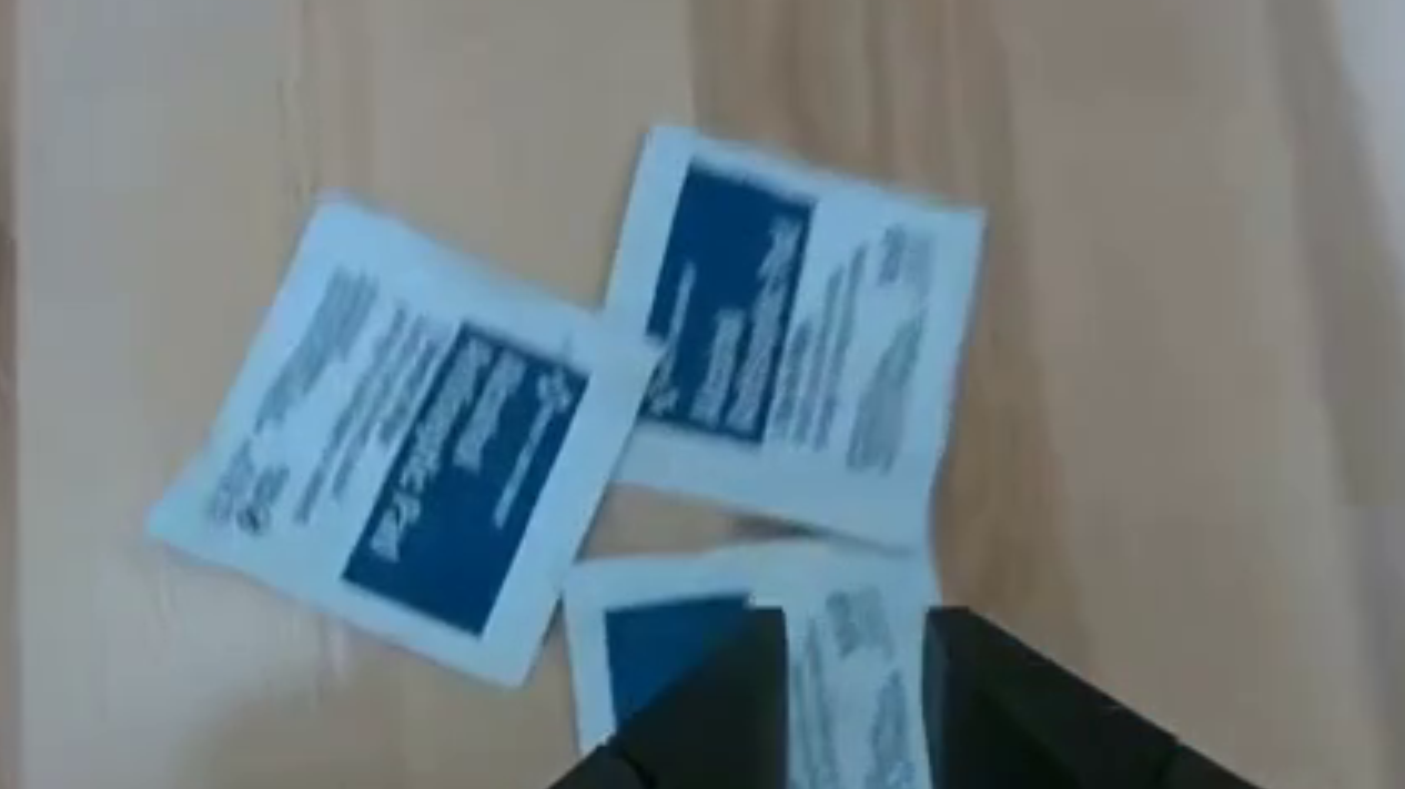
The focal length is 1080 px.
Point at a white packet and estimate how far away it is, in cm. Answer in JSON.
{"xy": [391, 484], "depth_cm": 13.7}
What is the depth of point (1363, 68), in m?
0.167
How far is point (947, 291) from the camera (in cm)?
15.2
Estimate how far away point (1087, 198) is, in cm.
15.7
